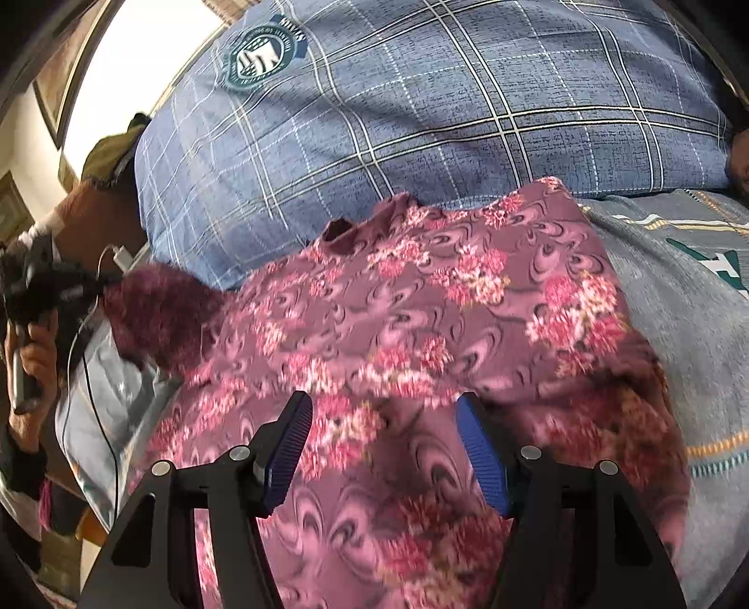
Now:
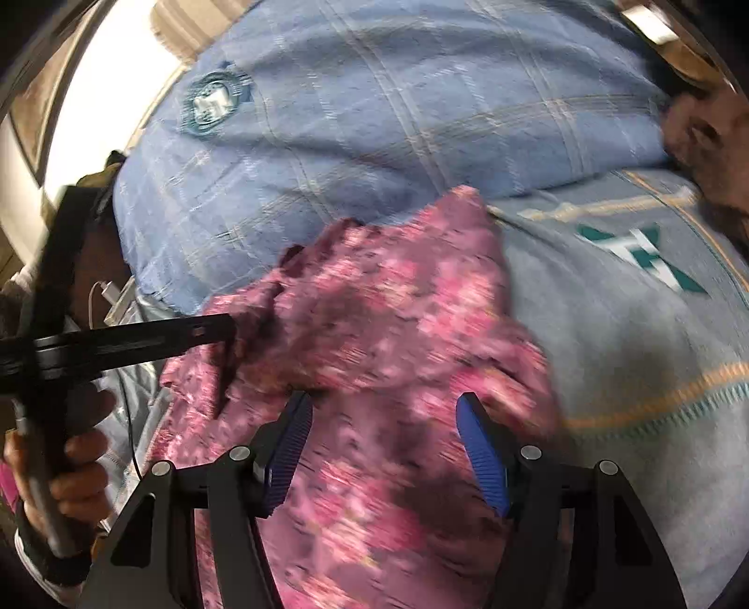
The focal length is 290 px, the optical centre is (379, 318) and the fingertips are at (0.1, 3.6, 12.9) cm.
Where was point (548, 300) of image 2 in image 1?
[662, 316]
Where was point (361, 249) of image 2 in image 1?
[428, 231]
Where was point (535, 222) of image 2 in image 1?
[635, 228]
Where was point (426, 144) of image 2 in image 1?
[507, 125]
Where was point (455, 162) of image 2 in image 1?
[537, 150]
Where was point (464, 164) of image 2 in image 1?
[546, 154]
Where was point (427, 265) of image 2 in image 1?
[520, 257]
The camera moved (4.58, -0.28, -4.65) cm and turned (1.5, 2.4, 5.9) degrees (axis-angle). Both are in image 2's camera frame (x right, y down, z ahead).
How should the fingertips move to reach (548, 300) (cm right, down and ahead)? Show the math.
In image 1: (662, 316)
Lens distortion: too large to triangulate
Depth by eye ≈ 15.6 cm
Right of the camera ≈ 10.4 cm
Down from the camera ≈ -1.1 cm
Offset = (right, down, depth) − fingertips = (10.4, -1.1, 15.6) − (0.1, 3.6, 12.9) = (10.3, -4.7, 2.7) cm
Would closing now pinch that exact spot? no
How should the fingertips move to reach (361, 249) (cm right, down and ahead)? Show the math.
In image 1: (428, 231)
Lens distortion: small
With the camera's turn undone = (428, 231) rotated by (-1.5, -2.4, -5.9) degrees = (407, 236)
Shift in x = 407 − 361 = 46 px
Pixels from centre = 407 − 379 = 28 px
Depth = (focal length × move right − pixels from centre × move ahead) / shift = (290 × 4.58 − 28 × (-4.65)) / 46 = (1328.2 − (-130.2)) / 46 = 1458.4 / 46 = 31.7 cm
Right of the camera ≈ -2.0 cm
Down from the camera ≈ -7.7 cm
Offset = (right, down, depth) − fingertips = (-2.0, -7.7, 31.7) − (0.1, 3.6, 12.9) = (-2.1, -11.3, 18.8) cm
Would closing now pinch that exact spot? no
